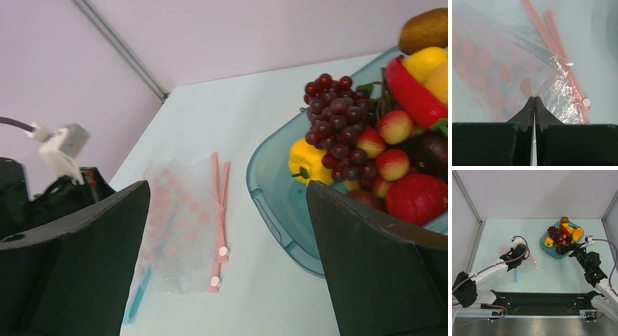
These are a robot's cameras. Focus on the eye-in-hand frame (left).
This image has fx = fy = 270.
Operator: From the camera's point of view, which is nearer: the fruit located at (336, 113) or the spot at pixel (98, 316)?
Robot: spot at pixel (98, 316)
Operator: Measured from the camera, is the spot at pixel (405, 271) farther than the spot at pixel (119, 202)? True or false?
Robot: False.
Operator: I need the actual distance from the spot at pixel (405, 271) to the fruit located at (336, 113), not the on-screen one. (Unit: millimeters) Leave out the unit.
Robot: 314
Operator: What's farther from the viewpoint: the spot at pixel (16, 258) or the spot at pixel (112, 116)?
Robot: spot at pixel (112, 116)
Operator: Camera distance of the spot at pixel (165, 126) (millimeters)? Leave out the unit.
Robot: 878
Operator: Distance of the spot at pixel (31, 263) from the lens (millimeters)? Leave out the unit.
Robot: 66
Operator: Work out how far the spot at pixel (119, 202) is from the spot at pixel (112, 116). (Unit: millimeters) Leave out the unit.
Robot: 838
